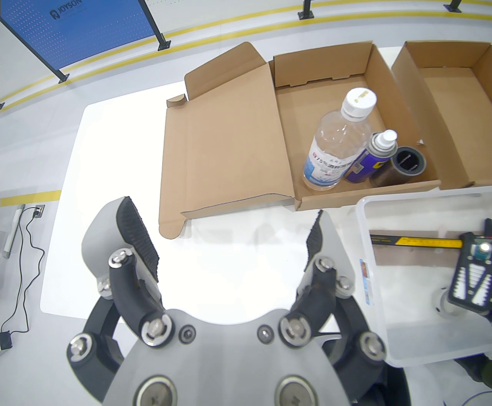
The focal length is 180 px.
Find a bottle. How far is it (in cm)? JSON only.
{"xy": [344, 131], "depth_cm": 21.2}
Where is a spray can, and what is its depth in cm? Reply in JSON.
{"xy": [381, 147], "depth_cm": 24.6}
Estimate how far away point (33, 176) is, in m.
1.601
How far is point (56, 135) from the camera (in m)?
1.714
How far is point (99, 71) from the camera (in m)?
1.982
